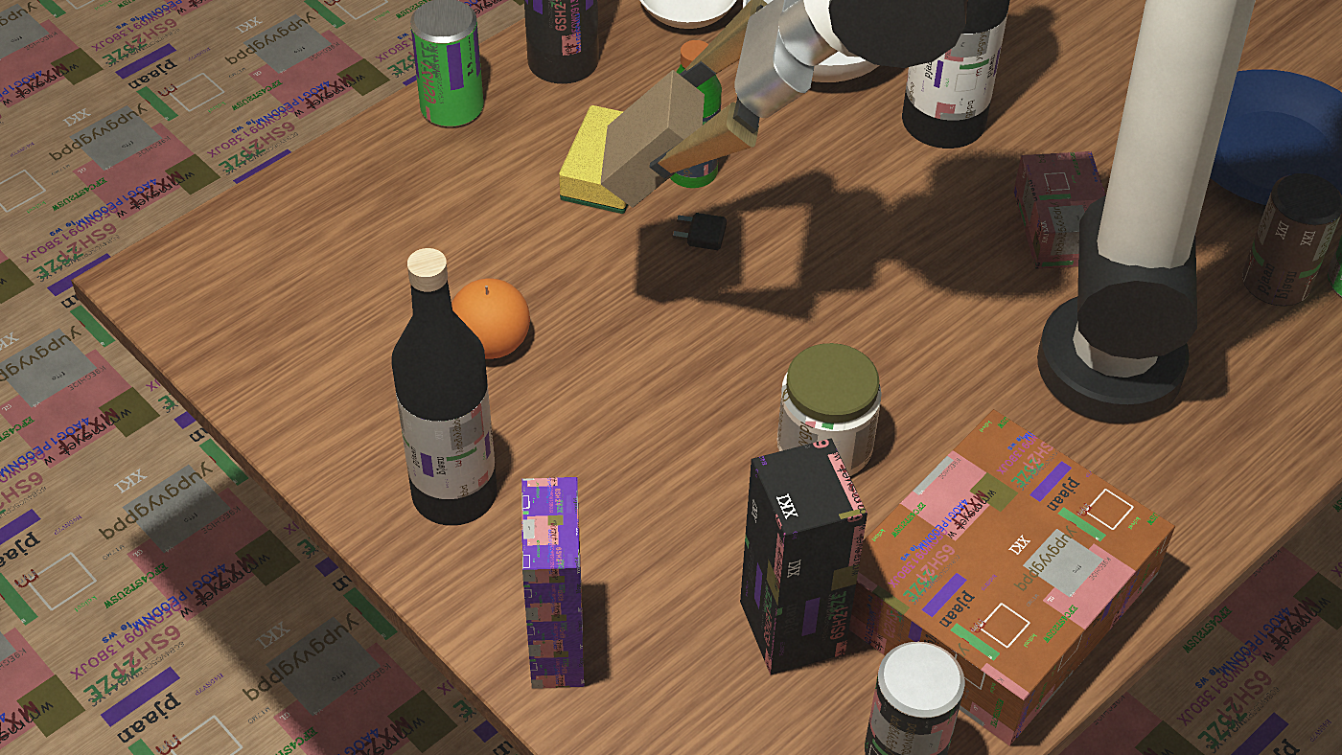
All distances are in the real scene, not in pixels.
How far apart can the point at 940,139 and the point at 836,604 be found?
62.9cm

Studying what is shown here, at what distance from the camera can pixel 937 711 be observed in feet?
4.884

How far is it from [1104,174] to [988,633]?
62.6 centimetres

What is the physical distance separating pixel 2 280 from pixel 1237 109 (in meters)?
1.834

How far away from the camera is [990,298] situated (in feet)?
6.262

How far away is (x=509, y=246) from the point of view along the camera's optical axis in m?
1.942

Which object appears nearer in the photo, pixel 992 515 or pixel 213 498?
pixel 992 515

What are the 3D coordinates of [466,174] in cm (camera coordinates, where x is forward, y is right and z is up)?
(200.3, -20.7, 20.5)

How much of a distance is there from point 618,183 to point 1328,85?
2.734ft

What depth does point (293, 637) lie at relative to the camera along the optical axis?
8.480 ft

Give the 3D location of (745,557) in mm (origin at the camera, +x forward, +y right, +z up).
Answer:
(1628, 61, -148)

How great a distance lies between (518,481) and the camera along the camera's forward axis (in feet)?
5.788

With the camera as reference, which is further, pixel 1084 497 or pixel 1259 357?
pixel 1259 357

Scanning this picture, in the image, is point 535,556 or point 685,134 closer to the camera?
point 535,556

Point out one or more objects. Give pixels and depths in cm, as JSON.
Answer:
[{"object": "jar", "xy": [831, 402], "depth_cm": 169.9}, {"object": "box", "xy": [801, 555], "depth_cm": 151.3}]

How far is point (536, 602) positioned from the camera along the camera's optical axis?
1529mm

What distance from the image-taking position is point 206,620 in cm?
259.9

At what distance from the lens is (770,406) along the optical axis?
1.822 meters
